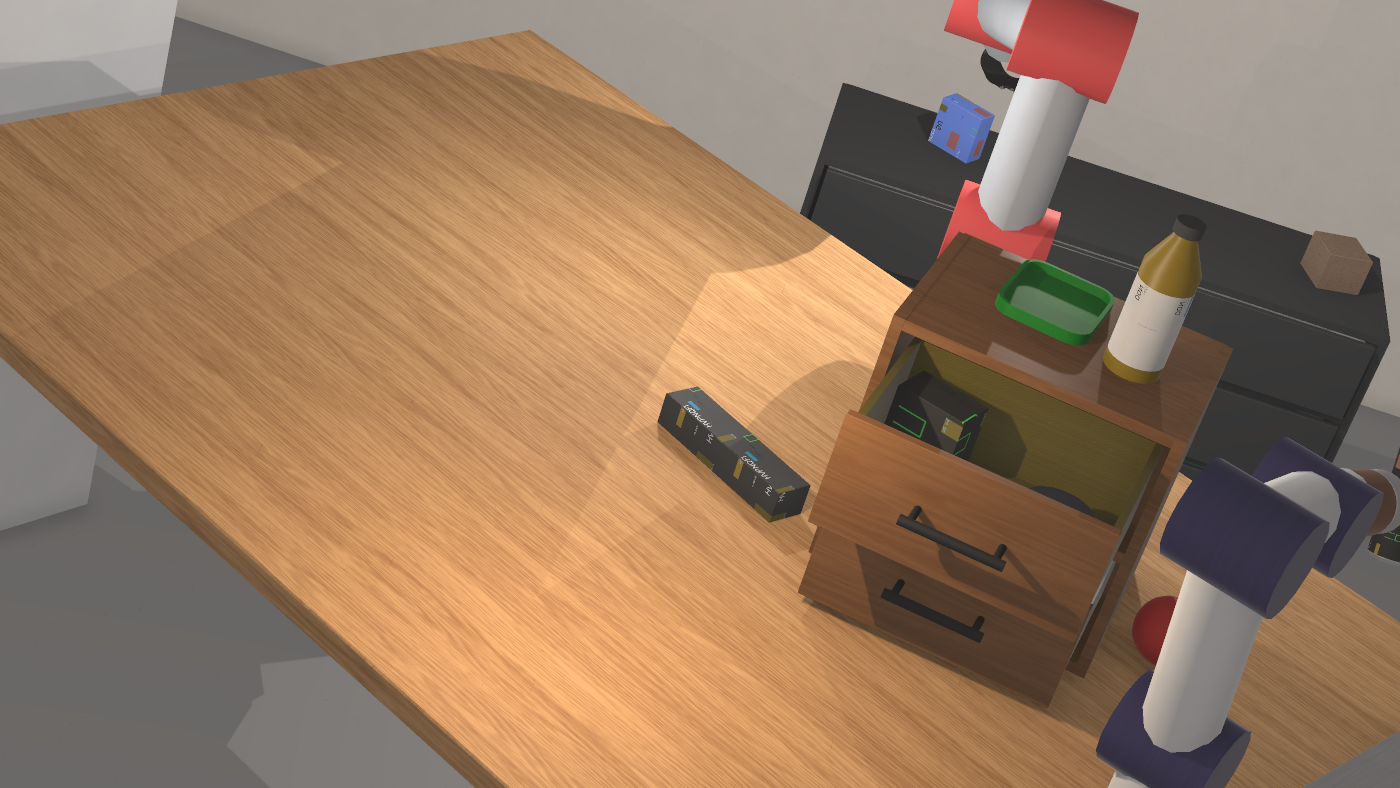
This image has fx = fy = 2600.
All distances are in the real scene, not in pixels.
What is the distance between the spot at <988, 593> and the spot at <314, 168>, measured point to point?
The estimated distance from the spot at <314, 168> to the spot at <988, 593> is 1.11 meters.

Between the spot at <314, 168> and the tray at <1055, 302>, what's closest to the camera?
From the camera's viewpoint, the closer of the spot at <314, 168> and the tray at <1055, 302> is the tray at <1055, 302>.

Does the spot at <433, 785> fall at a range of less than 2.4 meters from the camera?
Nope.

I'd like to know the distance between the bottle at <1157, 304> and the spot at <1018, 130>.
The estimated distance from the spot at <1018, 130> to the bottle at <1157, 304> is 0.48 meters.

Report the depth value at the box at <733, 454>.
Relative to the camera, the box at <733, 454> sits at a depth of 2.77 meters.

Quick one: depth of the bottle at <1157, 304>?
The depth of the bottle at <1157, 304> is 2.54 meters.

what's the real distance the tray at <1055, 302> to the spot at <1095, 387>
The estimated distance from the spot at <1095, 387> to the tray at <1055, 302> is 0.15 meters.

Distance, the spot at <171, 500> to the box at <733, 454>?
Taking depth into account, the spot at <171, 500> and the box at <733, 454> are 0.60 meters apart.

